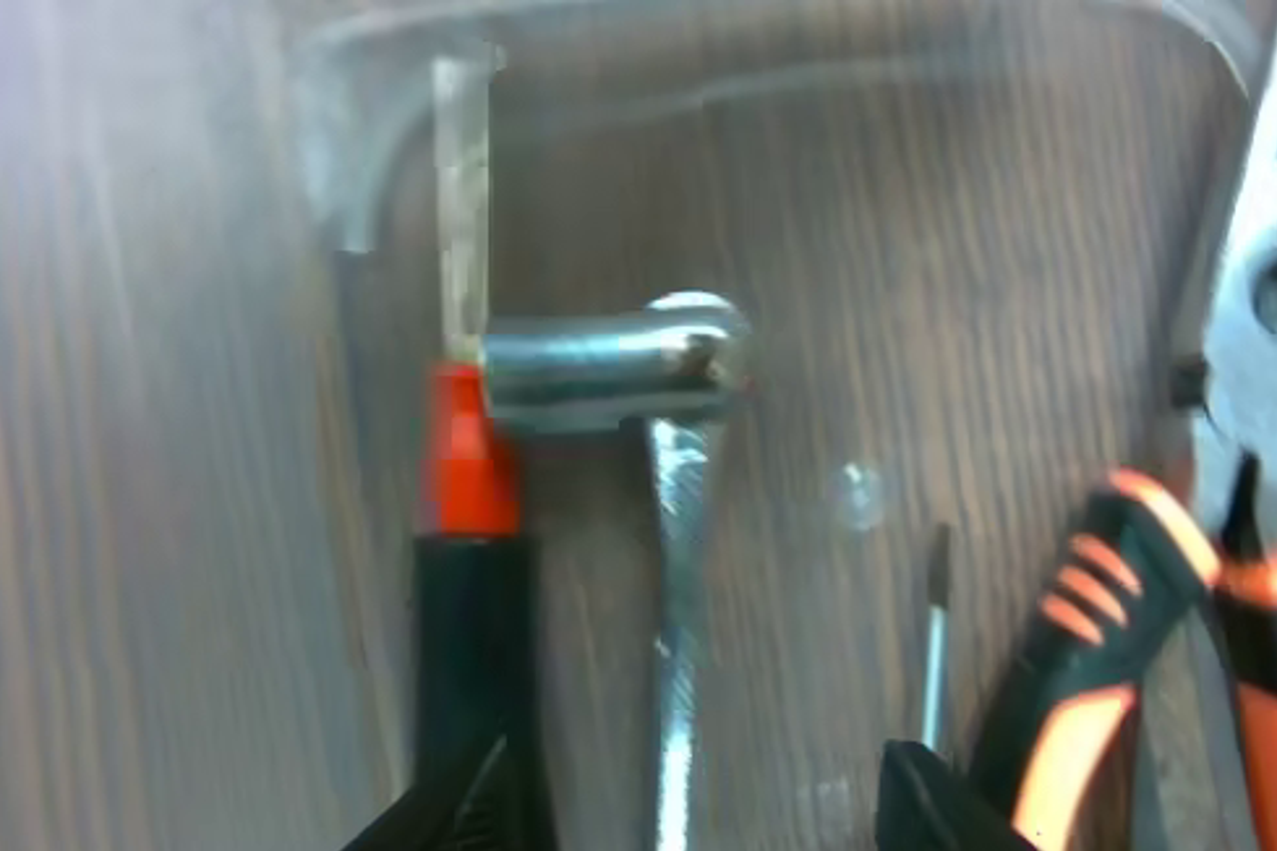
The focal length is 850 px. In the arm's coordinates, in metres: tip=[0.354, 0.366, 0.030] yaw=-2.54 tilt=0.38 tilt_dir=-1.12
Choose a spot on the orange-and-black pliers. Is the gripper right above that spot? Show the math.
Orange-and-black pliers: at (1199, 539)
Spot straight below the gripper: (679, 672)
Error right in the image ≈ 0.072 m
Error up in the image ≈ 0.025 m
Image right, in the arm's axes = (cos(yaw), sin(yaw)) = (cos(-2.54), sin(-2.54)) = (-0.824, -0.566)
Image up, in the arm's axes = (-sin(yaw), cos(yaw)) = (0.566, -0.824)
Move = error right × image right + error up × image up = 0.072 × (-0.824, -0.566) + 0.025 × (0.566, -0.824) = (-0.045, -0.061) m
New position = tip + move = (0.354, 0.366) + (-0.045, -0.061) = (0.309, 0.305) m
Length of the move = √((-0.045)² + (-0.061)²) = 0.076 m
Lined up (within 0.02 m)? 0.076 ≥ 0.02, so no
